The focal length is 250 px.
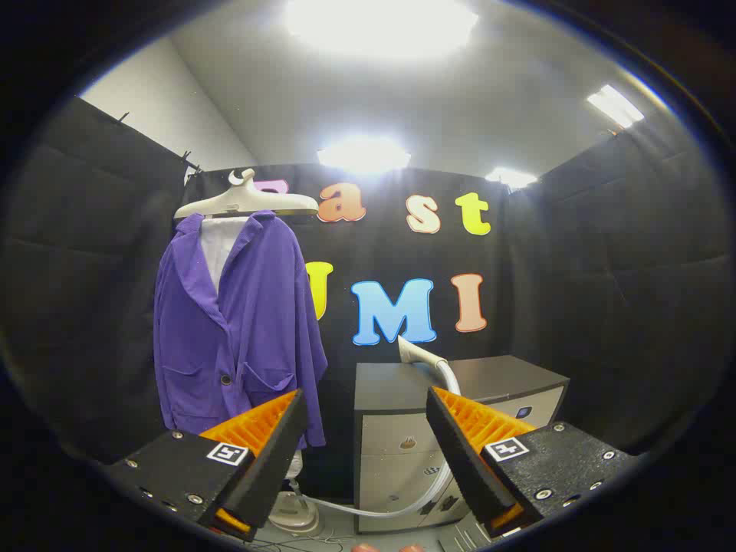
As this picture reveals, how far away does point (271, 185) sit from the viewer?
43.24 inches

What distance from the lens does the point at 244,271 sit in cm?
44.4

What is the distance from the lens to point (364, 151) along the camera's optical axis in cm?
298.5

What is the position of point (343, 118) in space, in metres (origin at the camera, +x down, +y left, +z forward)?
(-2.169, 0.278, 2.439)

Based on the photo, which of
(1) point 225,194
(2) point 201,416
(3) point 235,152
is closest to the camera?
(2) point 201,416

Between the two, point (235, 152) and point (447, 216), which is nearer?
point (447, 216)

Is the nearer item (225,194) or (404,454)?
(404,454)

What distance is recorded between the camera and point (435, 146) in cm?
281.6

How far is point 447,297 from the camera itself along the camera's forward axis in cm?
106.3

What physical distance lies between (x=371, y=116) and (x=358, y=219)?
2246 millimetres

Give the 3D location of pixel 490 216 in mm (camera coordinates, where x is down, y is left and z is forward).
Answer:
(-348, -615, 1131)

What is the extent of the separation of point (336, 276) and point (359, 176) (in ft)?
1.938

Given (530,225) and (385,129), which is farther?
(385,129)

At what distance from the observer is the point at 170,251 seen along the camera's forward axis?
1.467 ft

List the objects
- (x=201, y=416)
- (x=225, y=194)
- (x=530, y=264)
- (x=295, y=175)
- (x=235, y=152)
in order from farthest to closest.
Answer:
(x=235, y=152) → (x=295, y=175) → (x=530, y=264) → (x=225, y=194) → (x=201, y=416)

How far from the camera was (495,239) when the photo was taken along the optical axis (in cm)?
111.4

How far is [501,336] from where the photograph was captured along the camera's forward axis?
1.035 m

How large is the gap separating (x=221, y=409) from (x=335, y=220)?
3.177 ft

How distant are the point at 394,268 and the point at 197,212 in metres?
0.805

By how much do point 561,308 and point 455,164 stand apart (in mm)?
3051

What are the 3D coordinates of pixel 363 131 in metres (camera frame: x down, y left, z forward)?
(-2.103, 0.055, 2.691)

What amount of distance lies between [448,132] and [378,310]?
2.804m

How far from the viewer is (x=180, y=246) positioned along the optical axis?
430mm
